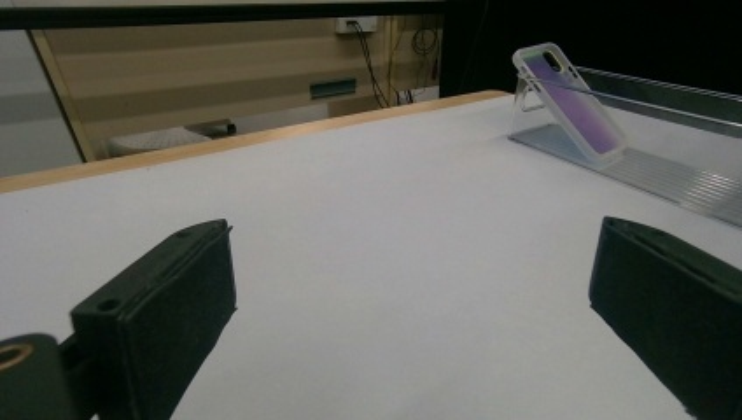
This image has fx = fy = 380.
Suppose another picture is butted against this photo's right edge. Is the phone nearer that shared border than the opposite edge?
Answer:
yes
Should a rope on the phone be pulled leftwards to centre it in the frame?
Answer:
yes
